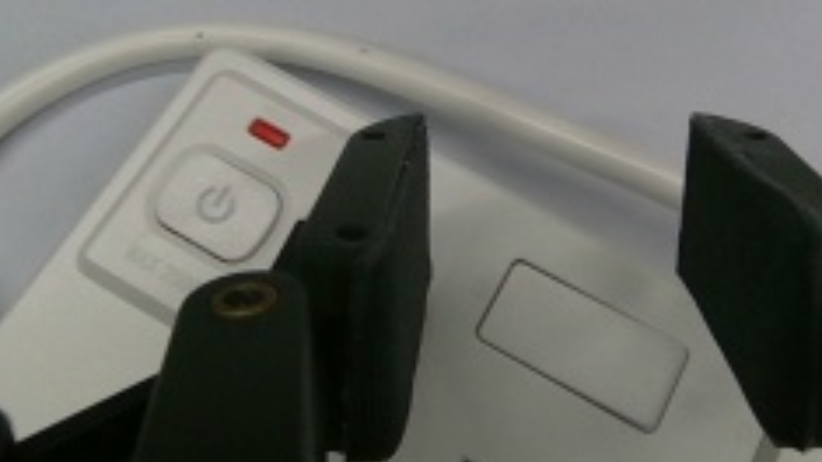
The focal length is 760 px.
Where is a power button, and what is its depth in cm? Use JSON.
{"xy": [215, 204], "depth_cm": 11.4}
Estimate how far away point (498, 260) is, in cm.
11.5
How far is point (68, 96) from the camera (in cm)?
14.6
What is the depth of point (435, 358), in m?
0.110
